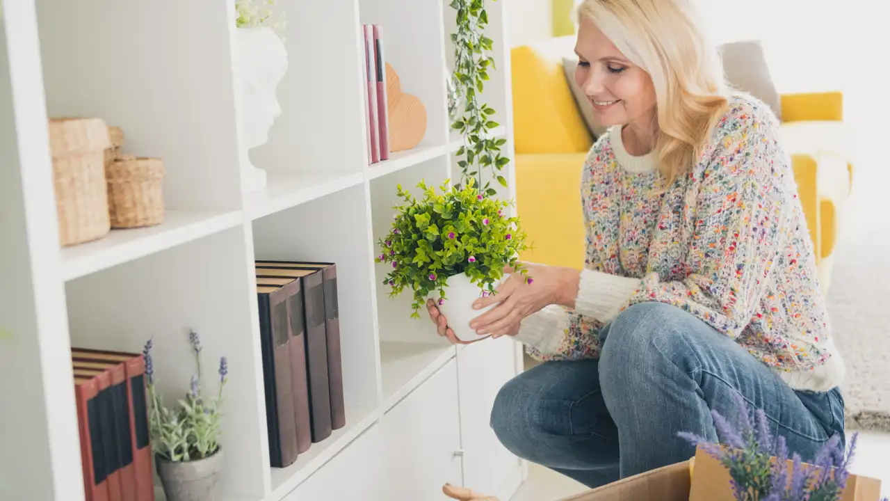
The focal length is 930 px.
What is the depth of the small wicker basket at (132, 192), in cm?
97.9
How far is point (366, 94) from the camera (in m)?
1.49
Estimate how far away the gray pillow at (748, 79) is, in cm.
405.5
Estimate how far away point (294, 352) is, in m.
1.26
